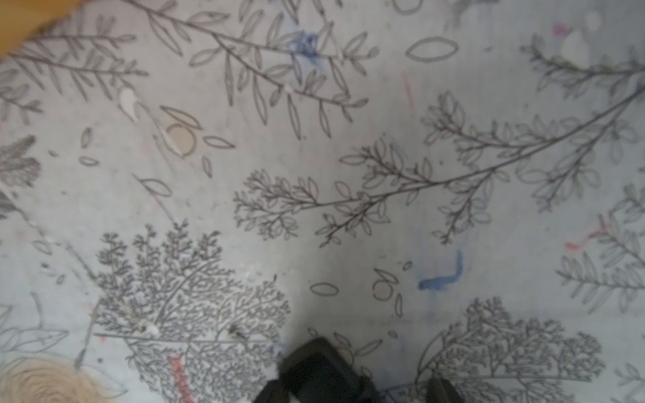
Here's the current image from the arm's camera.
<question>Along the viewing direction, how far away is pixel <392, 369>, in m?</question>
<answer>Close to 0.090 meters.</answer>
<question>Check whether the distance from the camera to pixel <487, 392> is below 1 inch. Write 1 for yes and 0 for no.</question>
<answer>0</answer>
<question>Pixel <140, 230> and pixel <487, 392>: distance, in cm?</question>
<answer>The distance is about 11.2 centimeters.</answer>
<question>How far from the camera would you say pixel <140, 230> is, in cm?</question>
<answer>About 9.0 centimeters.</answer>
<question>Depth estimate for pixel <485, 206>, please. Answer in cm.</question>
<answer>I'd say 7.5 centimeters.</answer>
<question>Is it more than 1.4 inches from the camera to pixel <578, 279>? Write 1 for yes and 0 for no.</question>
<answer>1</answer>
